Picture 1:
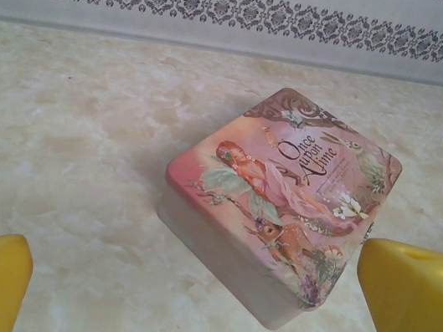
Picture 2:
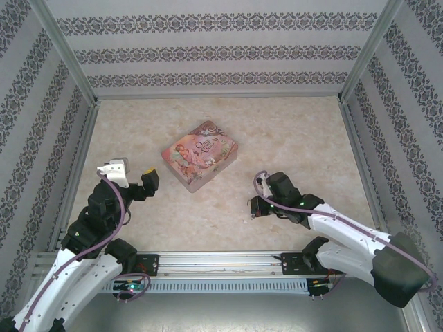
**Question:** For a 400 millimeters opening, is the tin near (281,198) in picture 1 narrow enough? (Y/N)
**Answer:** Y

